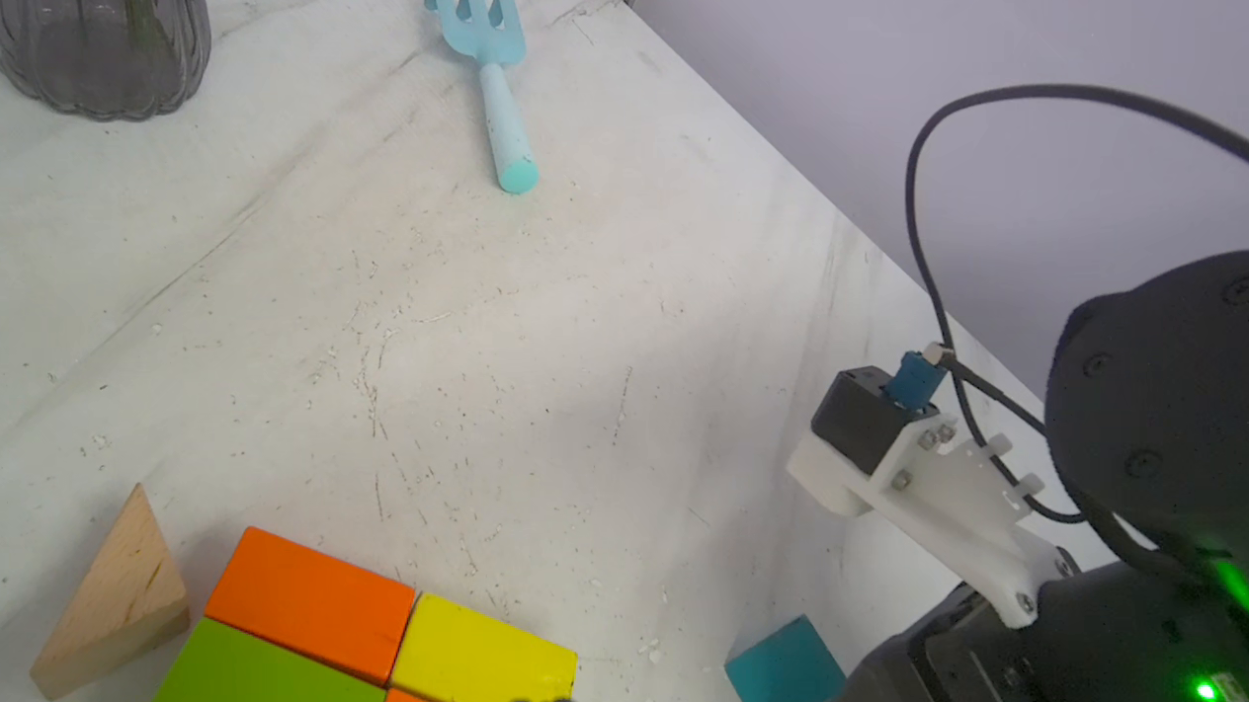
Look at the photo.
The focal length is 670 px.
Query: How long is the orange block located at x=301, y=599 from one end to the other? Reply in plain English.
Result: Along its longest axis, the orange block located at x=301, y=599 measures 59 mm.
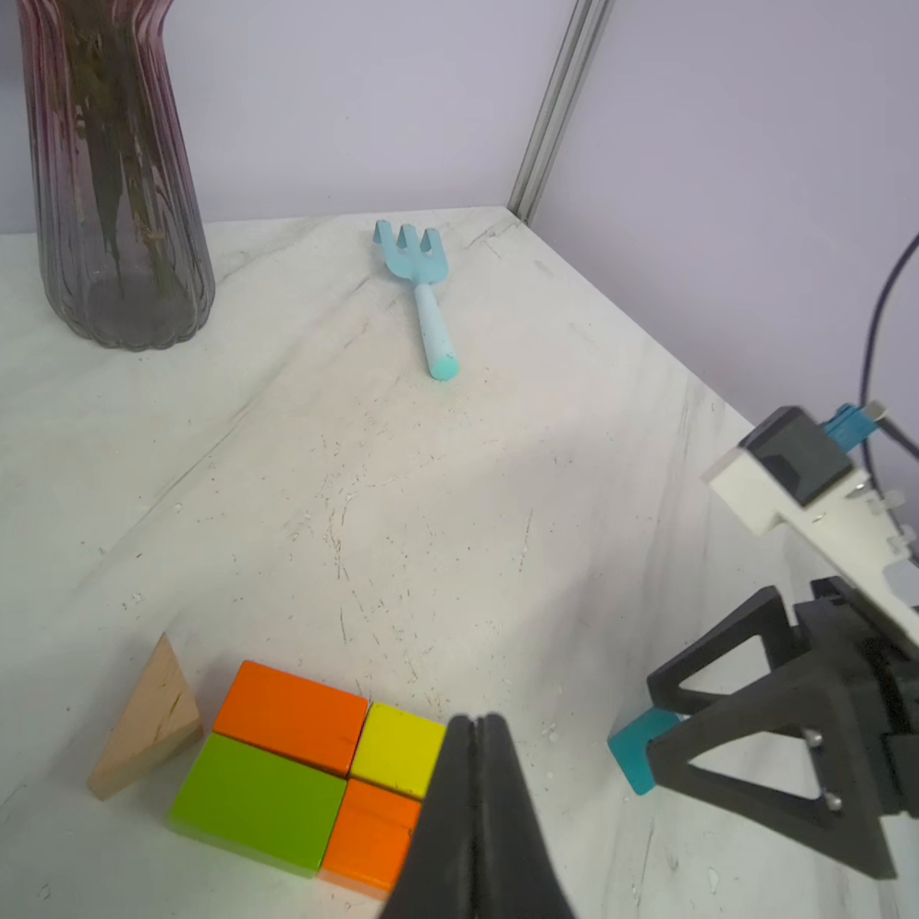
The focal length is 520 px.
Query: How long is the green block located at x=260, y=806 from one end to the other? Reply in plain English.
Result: Along its longest axis, the green block located at x=260, y=806 measures 60 mm.
